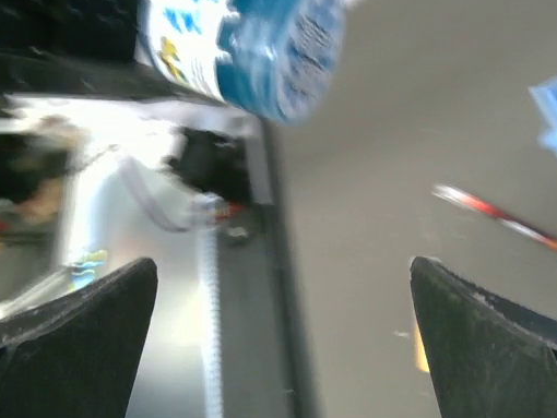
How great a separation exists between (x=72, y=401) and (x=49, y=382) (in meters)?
0.012

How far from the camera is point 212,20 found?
0.167m

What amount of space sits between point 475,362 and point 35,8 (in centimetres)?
23.7

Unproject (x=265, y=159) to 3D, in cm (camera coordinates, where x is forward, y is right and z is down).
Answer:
(71.6, -2.0, -8.2)

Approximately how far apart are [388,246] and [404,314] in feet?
0.285

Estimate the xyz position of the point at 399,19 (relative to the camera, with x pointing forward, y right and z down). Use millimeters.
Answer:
(654, 188, -295)

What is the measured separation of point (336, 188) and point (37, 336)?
0.540m

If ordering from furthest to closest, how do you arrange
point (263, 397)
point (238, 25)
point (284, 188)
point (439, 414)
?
point (284, 188) > point (263, 397) > point (439, 414) > point (238, 25)

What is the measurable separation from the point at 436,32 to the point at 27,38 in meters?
0.544

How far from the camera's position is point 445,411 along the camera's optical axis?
116mm

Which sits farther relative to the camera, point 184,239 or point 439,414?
point 184,239

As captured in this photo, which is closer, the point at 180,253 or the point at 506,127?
the point at 506,127

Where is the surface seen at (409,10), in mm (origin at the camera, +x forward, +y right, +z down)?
(647, 201, -306)

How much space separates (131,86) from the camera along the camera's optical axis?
234 mm

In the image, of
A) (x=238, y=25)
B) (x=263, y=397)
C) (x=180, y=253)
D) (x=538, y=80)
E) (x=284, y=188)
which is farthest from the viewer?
(x=180, y=253)

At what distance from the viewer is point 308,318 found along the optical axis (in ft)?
1.807

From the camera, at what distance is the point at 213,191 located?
631mm

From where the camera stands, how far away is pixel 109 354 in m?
0.112

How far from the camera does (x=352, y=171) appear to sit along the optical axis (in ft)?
1.961

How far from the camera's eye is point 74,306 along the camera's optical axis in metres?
0.099

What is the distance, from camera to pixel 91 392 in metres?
0.102

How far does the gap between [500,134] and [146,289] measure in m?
0.460

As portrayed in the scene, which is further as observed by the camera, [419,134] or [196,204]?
[196,204]
